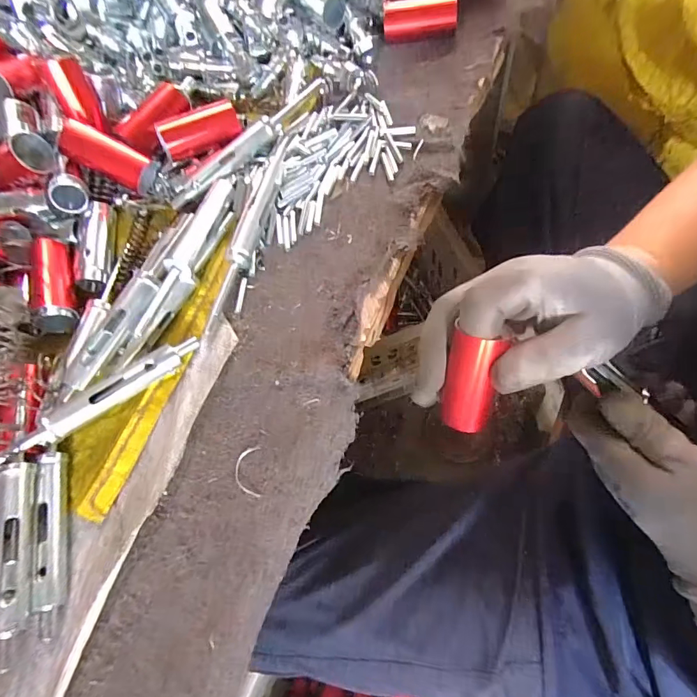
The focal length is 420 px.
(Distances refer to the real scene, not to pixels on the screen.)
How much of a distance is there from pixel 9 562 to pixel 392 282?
277 mm

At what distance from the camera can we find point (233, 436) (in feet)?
0.87

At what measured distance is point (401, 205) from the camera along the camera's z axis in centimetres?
31.2

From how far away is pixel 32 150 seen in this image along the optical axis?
0.32 m

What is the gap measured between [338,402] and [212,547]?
111mm

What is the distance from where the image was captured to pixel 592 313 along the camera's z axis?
0.22m

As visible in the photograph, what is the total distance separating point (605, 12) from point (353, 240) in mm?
409

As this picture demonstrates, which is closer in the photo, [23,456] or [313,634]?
[23,456]

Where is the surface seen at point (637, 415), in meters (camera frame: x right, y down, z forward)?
(0.175, 0.041, 0.255)

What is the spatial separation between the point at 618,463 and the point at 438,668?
0.667 ft

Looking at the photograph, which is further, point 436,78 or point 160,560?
point 436,78

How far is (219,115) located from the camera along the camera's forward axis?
13.20 inches

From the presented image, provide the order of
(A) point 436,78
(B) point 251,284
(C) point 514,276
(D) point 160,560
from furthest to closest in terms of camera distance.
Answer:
(A) point 436,78 > (B) point 251,284 > (D) point 160,560 > (C) point 514,276

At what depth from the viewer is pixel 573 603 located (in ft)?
1.04

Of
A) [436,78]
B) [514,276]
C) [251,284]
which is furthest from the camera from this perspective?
[436,78]

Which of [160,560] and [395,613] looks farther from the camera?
[395,613]

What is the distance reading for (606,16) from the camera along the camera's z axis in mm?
445

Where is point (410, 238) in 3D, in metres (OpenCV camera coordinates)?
(0.044, -0.079, 0.300)

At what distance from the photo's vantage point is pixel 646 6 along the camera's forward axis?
40.0 cm

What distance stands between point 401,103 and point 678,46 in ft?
0.95

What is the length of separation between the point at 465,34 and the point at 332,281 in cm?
25.9

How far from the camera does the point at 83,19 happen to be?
13.93 inches

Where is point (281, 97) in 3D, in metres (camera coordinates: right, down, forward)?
(-0.061, -0.226, 0.379)
